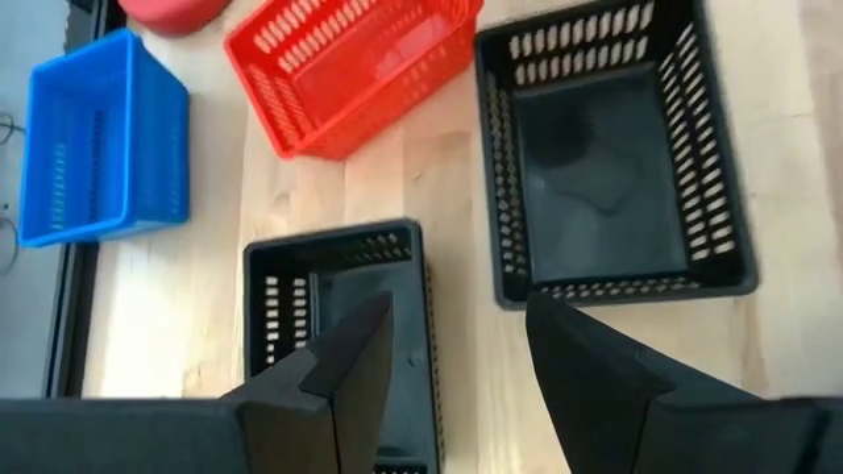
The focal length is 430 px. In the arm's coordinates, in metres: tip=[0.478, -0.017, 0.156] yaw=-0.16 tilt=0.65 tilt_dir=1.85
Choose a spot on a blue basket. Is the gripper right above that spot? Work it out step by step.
Blue basket: at (107, 183)
Going straight down, the gripper lands at: (524, 328)
Offset right in the picture: about -0.361 m
Offset up in the picture: about 0.132 m
Picture right, in the arm's axes = (cos(yaw), sin(yaw)) = (cos(-0.16), sin(-0.16)) = (0.987, -0.159)
Picture up, in the arm's axes = (-sin(yaw), cos(yaw)) = (0.159, 0.987)
Move = offset right * picture right + offset up * picture up = -0.361 * (0.987, -0.159) + 0.132 * (0.159, 0.987) = (-0.335, 0.188) m
New position = tip + move = (0.478, -0.017) + (-0.335, 0.188) = (0.143, 0.171) m
Length of the move = sqrt((-0.335)^2 + 0.188^2) = 0.384 m
Lined up (within 0.02 m)? 0.384 >= 0.02, so no
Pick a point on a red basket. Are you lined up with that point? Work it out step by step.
Red basket: at (340, 61)
Going straight down, the gripper lands at: (524, 328)
Offset right in the picture: about -0.123 m
Offset up in the picture: about 0.199 m
Picture right, in the arm's axes = (cos(yaw), sin(yaw)) = (cos(-0.16), sin(-0.16)) = (0.987, -0.159)
Picture up, in the arm's axes = (-sin(yaw), cos(yaw)) = (0.159, 0.987)
Move = offset right * picture right + offset up * picture up = -0.123 * (0.987, -0.159) + 0.199 * (0.159, 0.987) = (-0.090, 0.216) m
New position = tip + move = (0.478, -0.017) + (-0.090, 0.216) = (0.388, 0.199) m
Length of the move = sqrt((-0.090)^2 + 0.216^2) = 0.234 m
Lined up (within 0.02 m)? 0.234 >= 0.02, so no
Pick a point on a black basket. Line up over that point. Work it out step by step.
Black basket: at (619, 221)
Going straight down, the gripper lands at: (524, 328)
Offset right in the picture: about 0.057 m
Offset up in the picture: about 0.058 m
Picture right, in the arm's axes = (cos(yaw), sin(yaw)) = (cos(-0.16), sin(-0.16)) = (0.987, -0.159)
Picture up, in the arm's axes = (-sin(yaw), cos(yaw)) = (0.159, 0.987)
Move = offset right * picture right + offset up * picture up = 0.057 * (0.987, -0.159) + 0.058 * (0.159, 0.987) = (0.065, 0.048) m
New position = tip + move = (0.478, -0.017) + (0.065, 0.048) = (0.543, 0.031) m
Length of the move = sqrt(0.065^2 + 0.048^2) = 0.081 m
Already lined up (within 0.02 m)? 0.081 >= 0.02, so no
